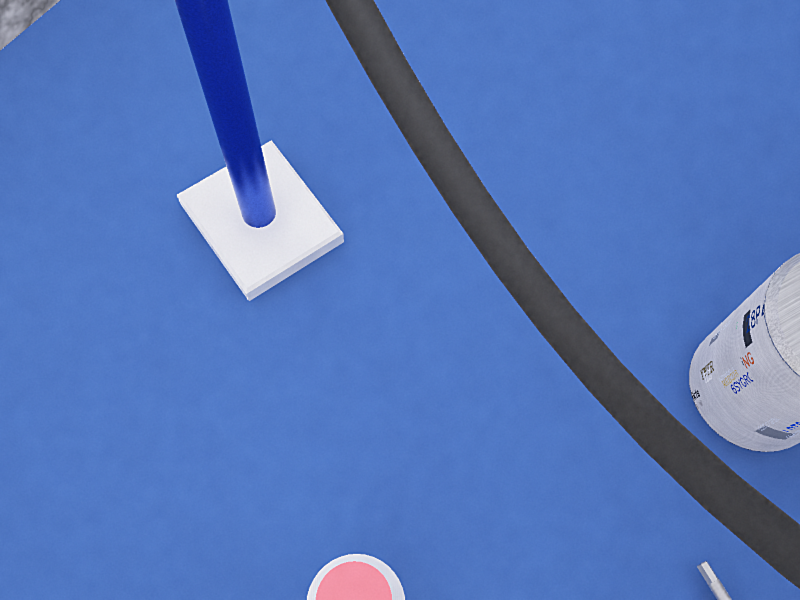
> Taking depth into account, what's the distance between the spot at [754, 434] and the spot at [672, 393] in cm? Leave out the unit.
5.1
> Taking depth into account, what's the distance between the spot at [279, 194] and the spot at [277, 176] in cm? Leave out the unit.
1.2
> Taking depth into account, what's the distance between the spot at [741, 447] and the spot at [790, 394] in cm? Leave out the unit.
8.4
> The spot at [390, 580] — depth in cm? Leave out the unit.
35.9
> I need to know which of the spot at [672, 393] and the spot at [790, 394] is farther from the camera.
spot at [672, 393]
> Which object, the spot at [754, 434] or the spot at [277, 176], has more distance to the camera?
spot at [277, 176]
